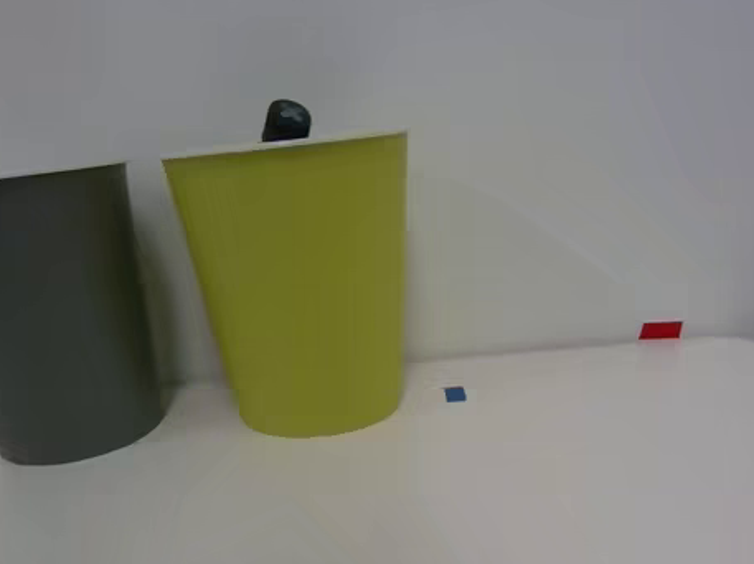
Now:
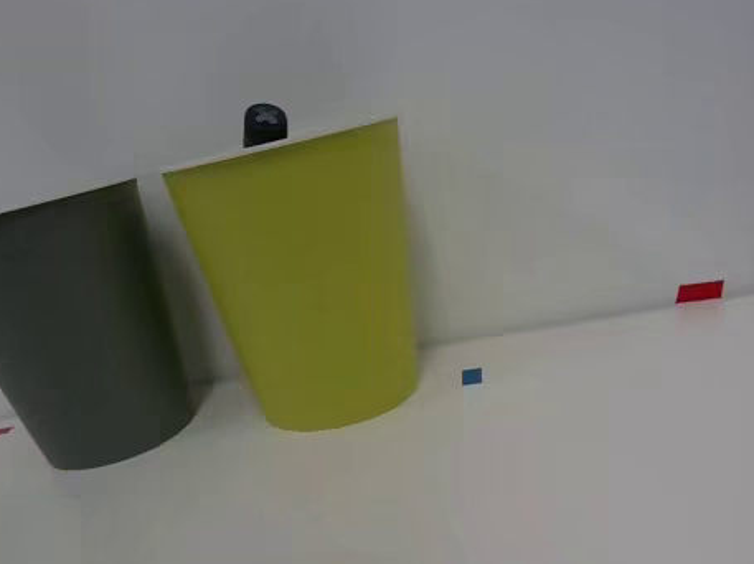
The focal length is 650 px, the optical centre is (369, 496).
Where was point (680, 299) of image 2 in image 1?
[643, 335]
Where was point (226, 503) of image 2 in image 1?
[213, 507]
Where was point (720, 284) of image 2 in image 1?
[679, 324]
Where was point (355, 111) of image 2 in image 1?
[353, 123]
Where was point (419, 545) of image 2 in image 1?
[429, 554]
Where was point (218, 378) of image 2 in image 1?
[189, 380]
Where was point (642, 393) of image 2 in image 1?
[624, 419]
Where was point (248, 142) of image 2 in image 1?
[267, 137]
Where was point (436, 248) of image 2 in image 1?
[421, 266]
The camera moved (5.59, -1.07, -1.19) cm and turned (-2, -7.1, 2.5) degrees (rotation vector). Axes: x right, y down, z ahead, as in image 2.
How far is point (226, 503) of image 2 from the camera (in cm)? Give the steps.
In image 1: (213, 507)
Lens distortion: small
With the camera's turn undone = (213, 507) rotated by (2, 7.1, -2.5) degrees = (296, 489)
Shift in x = 296 − 226 = 70 px
Pixels from centre = 296 − 369 = -73 px
Depth = (focal length × move right − pixels from centre × move ahead) ÷ shift = (650 × 5.59 − (-73) × (-1.19)) ÷ 70 = (3633.5 − 86.87) ÷ 70 = 3546.63 ÷ 70 = 50.7 cm
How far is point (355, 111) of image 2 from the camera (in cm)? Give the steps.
In image 1: (353, 123)
Lens distortion: small
With the camera's turn undone = (353, 123) rotated by (2, 7.1, -2.5) degrees = (417, 90)
Shift in x = 417 − 355 = 62 px
Pixels from centre = 417 − 369 = 48 px
Depth = (focal length × move right − pixels from centre × move ahead) ÷ shift = (650 × 5.59 − 48 × (-1.19)) ÷ 62 = (3633.5 − (-57.12)) ÷ 62 = 3690.62 ÷ 62 = 59.5 cm
